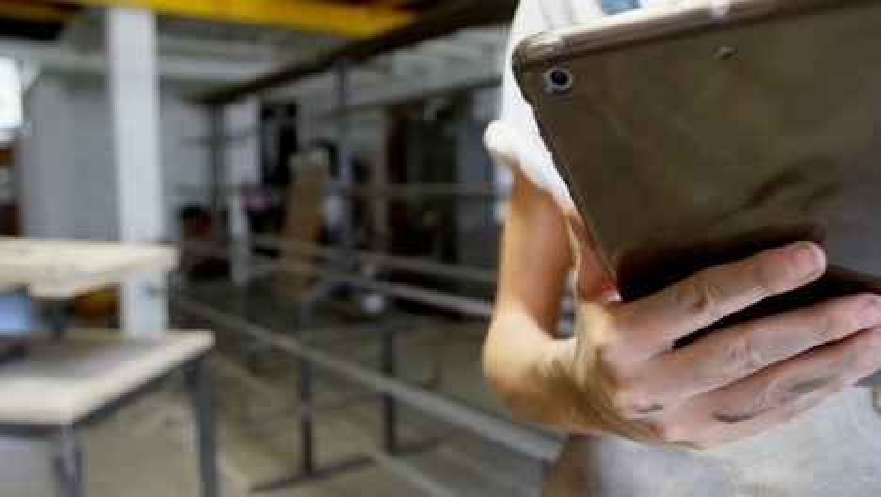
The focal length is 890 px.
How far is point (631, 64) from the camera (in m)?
0.877
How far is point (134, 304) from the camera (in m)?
5.717
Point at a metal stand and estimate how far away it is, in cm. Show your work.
Location: (305, 396)
Edge pixels: (304, 302), (307, 475)
Size in the image = √((307 − 304)² + (475 − 302)²) = 173 px
Physical size ≈ 79.4 cm
Distance = focal length × physical size / size in the image = 890 × 79.4 / 173 = 408.5 cm
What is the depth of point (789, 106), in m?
0.883
